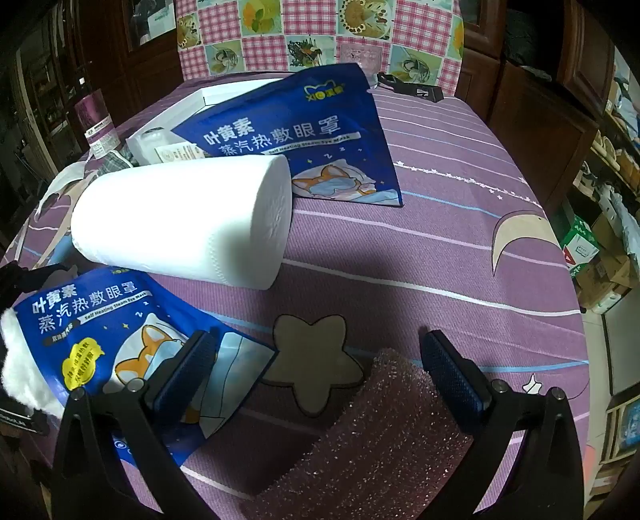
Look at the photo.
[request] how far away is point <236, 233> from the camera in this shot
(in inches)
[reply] approx. 3.5 in
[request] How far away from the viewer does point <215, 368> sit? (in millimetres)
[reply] approx. 101 mm
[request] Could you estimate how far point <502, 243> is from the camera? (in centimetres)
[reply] approx. 15.0 cm
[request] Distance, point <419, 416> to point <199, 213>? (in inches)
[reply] approx. 5.0 in
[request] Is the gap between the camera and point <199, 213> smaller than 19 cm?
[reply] yes
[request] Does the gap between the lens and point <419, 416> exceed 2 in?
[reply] yes
